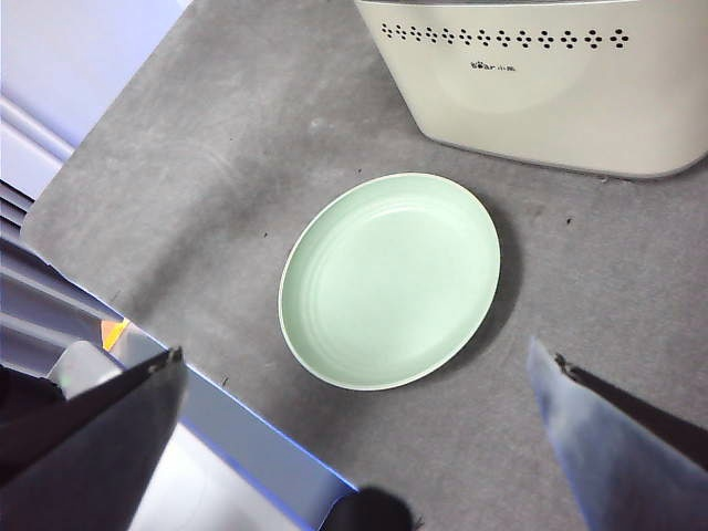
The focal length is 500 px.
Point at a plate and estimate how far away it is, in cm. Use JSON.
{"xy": [389, 281], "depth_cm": 42.6}
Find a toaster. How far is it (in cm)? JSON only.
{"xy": [591, 85], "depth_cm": 30.6}
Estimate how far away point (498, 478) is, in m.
0.330
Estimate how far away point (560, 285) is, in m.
0.369
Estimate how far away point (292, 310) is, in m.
0.444
